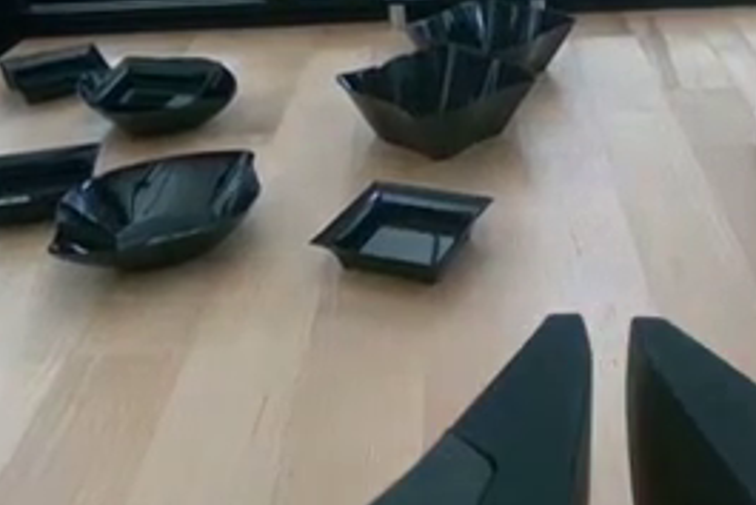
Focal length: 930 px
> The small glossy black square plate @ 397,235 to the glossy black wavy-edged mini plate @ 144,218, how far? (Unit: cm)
Roughly 11.6 cm.
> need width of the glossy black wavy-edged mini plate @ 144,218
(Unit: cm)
Roughly 8.9 cm.
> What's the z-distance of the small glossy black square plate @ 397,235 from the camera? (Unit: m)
Roughly 0.428 m.
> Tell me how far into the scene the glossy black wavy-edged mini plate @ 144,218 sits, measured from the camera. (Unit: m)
Roughly 0.424 m.
